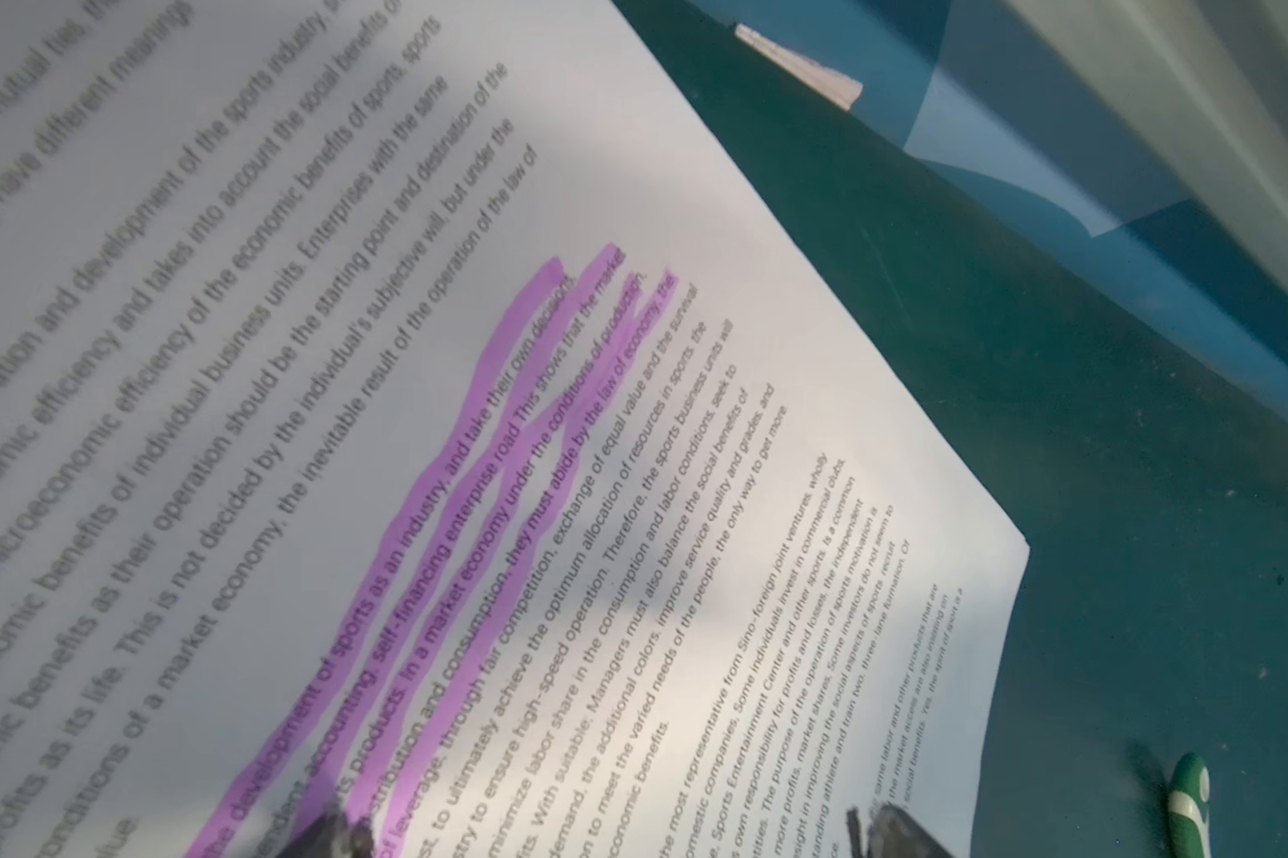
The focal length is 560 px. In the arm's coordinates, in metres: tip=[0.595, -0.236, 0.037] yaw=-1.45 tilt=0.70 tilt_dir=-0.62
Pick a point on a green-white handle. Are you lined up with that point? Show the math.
Green-white handle: at (1187, 787)
Spot straight below the gripper: (550, 765)
Error right in the picture ≈ 0.328 m
Error up in the picture ≈ -0.072 m
Picture right, in the arm's axes = (cos(yaw), sin(yaw)) = (cos(-1.45), sin(-1.45)) = (0.121, -0.993)
Picture up, in the arm's axes = (-sin(yaw), cos(yaw)) = (0.993, 0.121)
Move = error right × picture right + error up × picture up = 0.328 × (0.121, -0.993) + (-0.072) × (0.993, 0.121) = (-0.032, -0.334) m
Target = tip + move = (0.595, -0.236) + (-0.032, -0.334) = (0.563, -0.570) m
Length of the move = √((-0.032)² + (-0.334)²) = 0.336 m
Lined up (within 0.02 m)? 0.336 ≥ 0.02, so no
